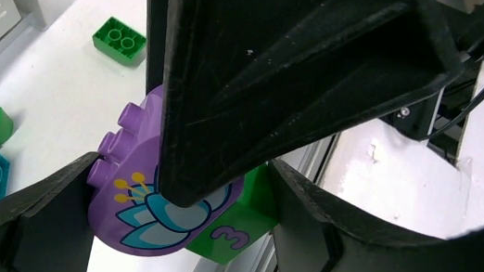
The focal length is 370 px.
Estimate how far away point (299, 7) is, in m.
0.073
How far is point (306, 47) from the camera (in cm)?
7.3
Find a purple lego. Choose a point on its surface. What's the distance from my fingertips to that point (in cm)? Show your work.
Where the fingertips would meet: at (184, 165), depth ≈ 14.9 cm
Purple lego: at (132, 218), depth ≈ 12.2 cm
Ahead = object depth - fingertip depth = 12.2 - 14.9 = -2.7 cm
Right of the fingertips ≈ -1.7 cm
Down from the fingertips ≈ 1.5 cm
Straight-line distance = √(ahead² + right² + down²) = √((-2.7)² + (-1.7)² + 1.5²) = 3.5 cm
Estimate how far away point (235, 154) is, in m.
0.084
